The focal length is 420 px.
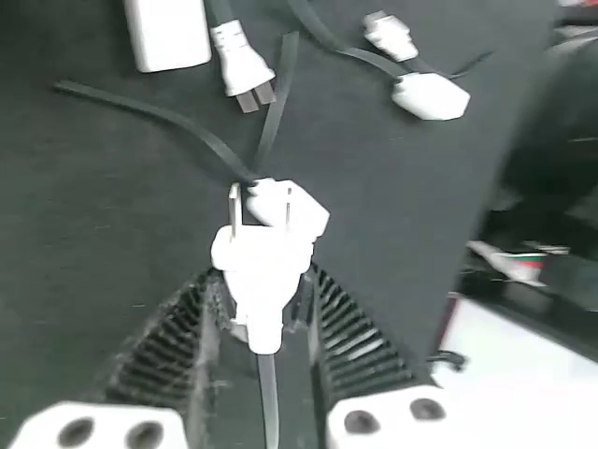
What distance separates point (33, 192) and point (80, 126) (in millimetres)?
43

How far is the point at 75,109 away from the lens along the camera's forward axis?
0.230 metres

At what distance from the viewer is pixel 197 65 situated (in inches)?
10.31

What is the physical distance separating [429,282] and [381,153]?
183mm

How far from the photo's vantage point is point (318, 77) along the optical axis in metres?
0.319

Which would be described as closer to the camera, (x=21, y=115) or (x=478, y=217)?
(x=21, y=115)

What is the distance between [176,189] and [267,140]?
0.248ft

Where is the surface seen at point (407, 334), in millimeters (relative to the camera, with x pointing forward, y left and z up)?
(487, -131, -133)

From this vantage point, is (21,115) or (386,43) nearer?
(21,115)

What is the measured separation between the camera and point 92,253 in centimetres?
25.5

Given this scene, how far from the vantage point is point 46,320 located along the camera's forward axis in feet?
0.817

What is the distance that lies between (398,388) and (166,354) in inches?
1.93

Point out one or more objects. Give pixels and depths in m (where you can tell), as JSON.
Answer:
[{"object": "white outlet socket", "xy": [304, 213]}, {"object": "white block", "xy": [169, 32], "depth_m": 0.232}, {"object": "white two-prong plug", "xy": [266, 257]}, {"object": "loose white plug", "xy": [245, 70], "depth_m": 0.265}]

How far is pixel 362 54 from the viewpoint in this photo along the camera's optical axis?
33.7 cm

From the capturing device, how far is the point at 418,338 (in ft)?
1.648

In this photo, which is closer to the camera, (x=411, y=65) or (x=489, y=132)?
(x=411, y=65)

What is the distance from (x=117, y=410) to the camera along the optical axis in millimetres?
75

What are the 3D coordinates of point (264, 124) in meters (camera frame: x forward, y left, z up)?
(0.302, 0.020, 0.067)
